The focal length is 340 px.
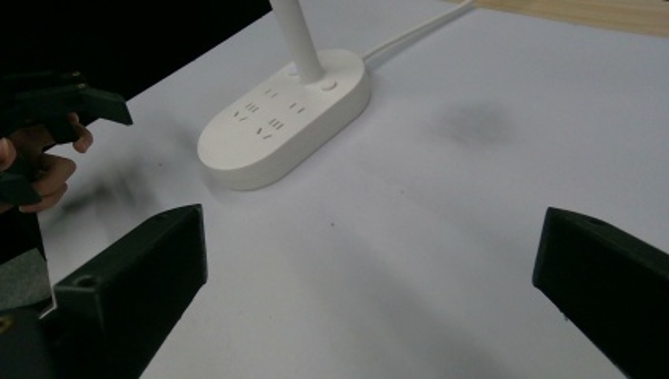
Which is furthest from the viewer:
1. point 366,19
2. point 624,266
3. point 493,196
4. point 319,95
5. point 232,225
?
point 366,19

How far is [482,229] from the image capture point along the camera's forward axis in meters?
0.22

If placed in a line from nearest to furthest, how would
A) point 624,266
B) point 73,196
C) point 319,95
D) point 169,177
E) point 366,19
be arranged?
point 624,266 < point 319,95 < point 169,177 < point 73,196 < point 366,19

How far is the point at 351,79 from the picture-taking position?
0.31m

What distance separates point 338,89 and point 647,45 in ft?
0.82

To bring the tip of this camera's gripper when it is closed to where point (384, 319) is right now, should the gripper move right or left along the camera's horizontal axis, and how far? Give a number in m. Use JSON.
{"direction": "right", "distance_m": 0.021}

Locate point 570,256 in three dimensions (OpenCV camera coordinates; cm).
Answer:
(5.5, 1.6, 8.0)

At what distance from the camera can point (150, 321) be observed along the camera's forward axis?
0.07 m

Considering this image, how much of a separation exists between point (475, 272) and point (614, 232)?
135mm

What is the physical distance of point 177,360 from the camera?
22.2 cm

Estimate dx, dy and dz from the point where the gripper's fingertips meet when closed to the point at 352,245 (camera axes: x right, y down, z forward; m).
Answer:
(0.004, 0.032, 0.126)

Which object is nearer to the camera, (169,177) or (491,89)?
(491,89)

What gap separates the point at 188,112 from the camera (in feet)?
1.38

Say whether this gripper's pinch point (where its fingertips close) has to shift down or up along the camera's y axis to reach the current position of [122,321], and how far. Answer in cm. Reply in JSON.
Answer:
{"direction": "down", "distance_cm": 1.8}

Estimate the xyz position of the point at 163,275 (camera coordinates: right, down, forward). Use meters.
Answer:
(-0.037, 0.019, 0.074)

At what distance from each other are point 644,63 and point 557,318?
0.22 meters

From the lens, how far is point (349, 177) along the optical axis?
0.913 feet

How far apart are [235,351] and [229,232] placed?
95mm

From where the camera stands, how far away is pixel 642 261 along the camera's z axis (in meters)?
0.07

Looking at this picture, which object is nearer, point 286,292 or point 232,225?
point 286,292

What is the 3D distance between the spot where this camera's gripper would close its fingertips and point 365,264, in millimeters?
122

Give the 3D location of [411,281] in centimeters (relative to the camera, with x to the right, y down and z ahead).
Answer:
(4.7, 5.7, 21.0)

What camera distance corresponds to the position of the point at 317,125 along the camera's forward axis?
11.63 inches

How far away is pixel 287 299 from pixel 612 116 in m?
0.26

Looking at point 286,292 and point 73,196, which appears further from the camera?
point 73,196

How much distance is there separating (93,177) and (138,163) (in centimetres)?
5.9

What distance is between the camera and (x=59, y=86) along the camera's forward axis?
0.29 metres
